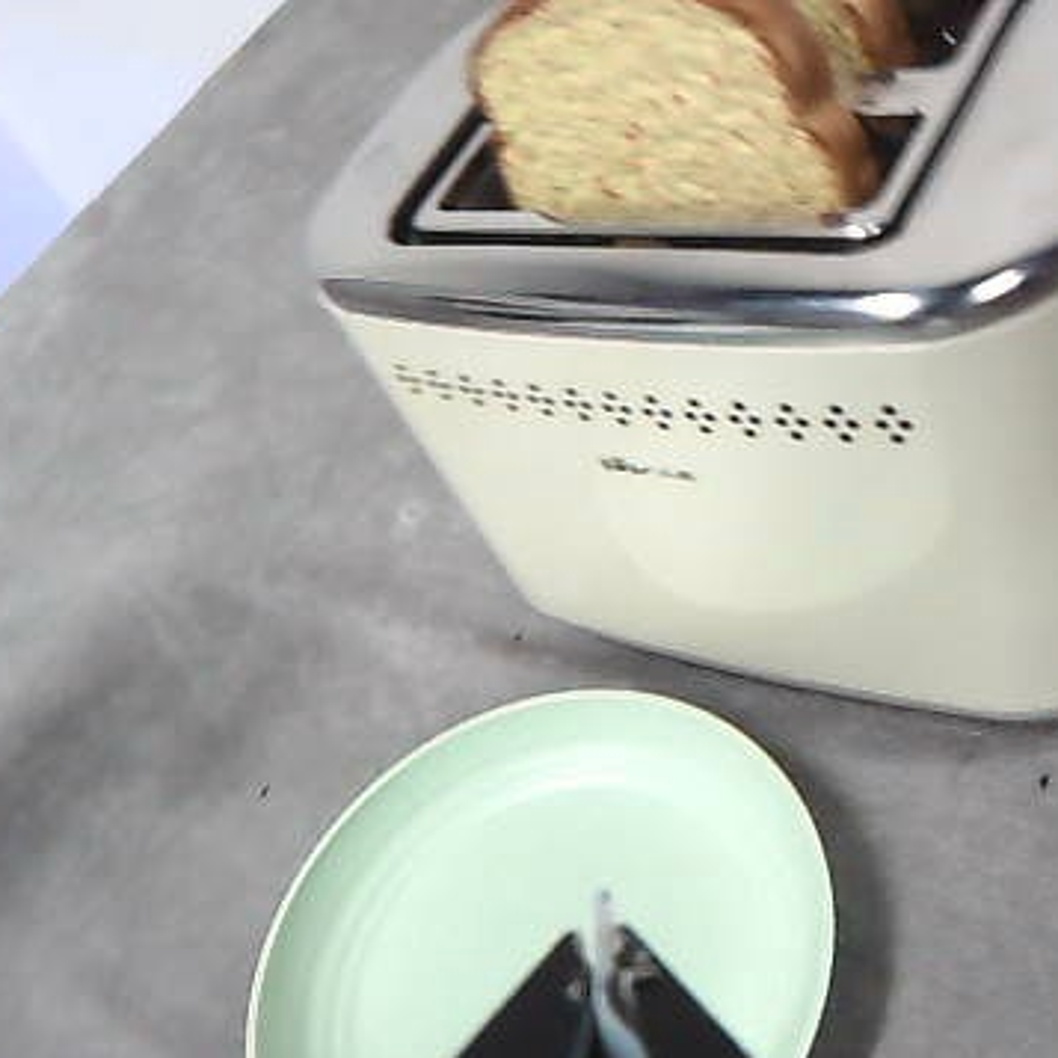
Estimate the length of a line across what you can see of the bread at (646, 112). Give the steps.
True span ≈ 10.0 cm
Edge pixels: (487, 112), (852, 112)
Apparent span = 852 − 487 = 365 px
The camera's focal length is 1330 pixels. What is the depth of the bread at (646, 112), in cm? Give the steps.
Distance = focal length × true span / apparent span = 1330 × 10.0 / 365 = 36.4 cm
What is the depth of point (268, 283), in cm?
77.3
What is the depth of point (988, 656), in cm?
38.6
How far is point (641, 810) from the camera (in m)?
0.458
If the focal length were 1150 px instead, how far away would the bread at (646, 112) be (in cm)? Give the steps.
Distance = focal length × true span / apparent span = 1150 × 10.0 / 365 = 31.5 cm
